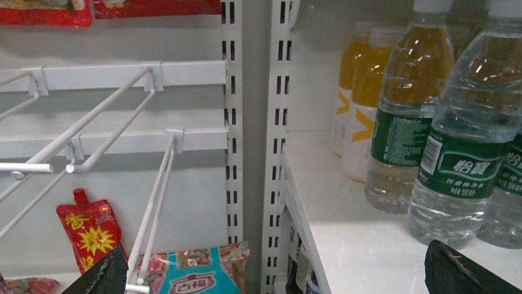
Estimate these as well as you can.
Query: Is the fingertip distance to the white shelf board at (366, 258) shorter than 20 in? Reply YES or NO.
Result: YES
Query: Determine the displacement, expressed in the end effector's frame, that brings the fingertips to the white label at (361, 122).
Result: 5.4 in right / 3.5 in down / 13.4 in forward
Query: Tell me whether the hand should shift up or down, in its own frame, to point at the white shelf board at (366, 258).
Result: down
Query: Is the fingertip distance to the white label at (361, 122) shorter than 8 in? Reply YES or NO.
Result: NO
